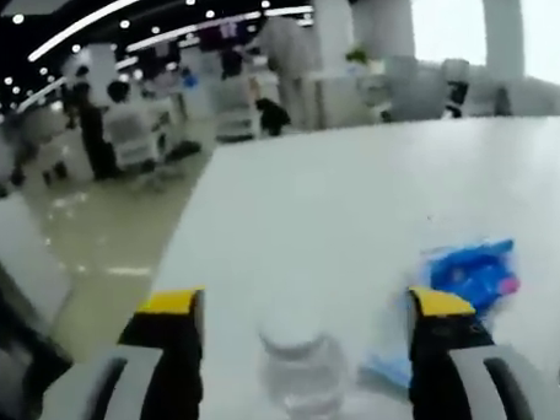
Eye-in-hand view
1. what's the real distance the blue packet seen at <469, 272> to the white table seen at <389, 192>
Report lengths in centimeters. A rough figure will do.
28
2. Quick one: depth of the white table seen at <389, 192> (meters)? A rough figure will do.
0.50
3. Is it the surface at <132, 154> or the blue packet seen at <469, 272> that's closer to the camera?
blue packet seen at <469, 272>
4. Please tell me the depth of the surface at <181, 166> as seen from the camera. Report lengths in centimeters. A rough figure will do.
296
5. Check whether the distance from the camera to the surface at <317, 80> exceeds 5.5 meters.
nope
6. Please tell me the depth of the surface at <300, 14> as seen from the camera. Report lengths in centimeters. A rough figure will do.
422
